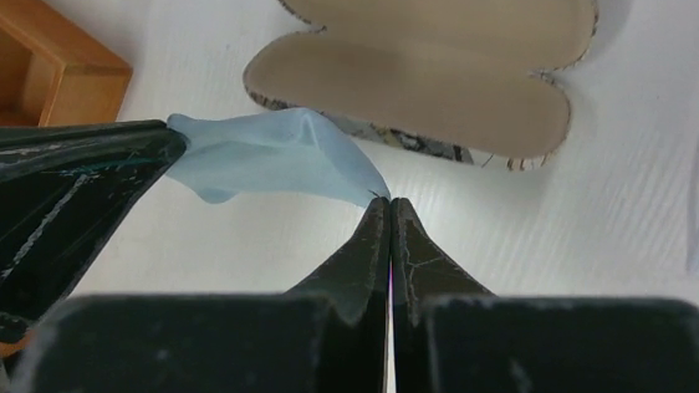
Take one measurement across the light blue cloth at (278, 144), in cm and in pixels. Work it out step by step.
Real size ~ 3.3 cm
Opposite edges: (277, 191), (279, 111)
Apparent size = sqrt((279 - 277)**2 + (191 - 111)**2) = 80 px
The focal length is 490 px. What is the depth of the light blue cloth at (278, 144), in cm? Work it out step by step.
Distance from the camera = focal length * real size / apparent size = 490 * 3.3 / 80 = 20.2 cm
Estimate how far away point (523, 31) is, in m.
0.215
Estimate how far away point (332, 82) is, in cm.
23.8
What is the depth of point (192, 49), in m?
0.305
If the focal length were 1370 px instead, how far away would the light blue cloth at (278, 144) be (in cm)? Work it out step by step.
Distance from the camera = focal length * real size / apparent size = 1370 * 3.3 / 80 = 56.5 cm
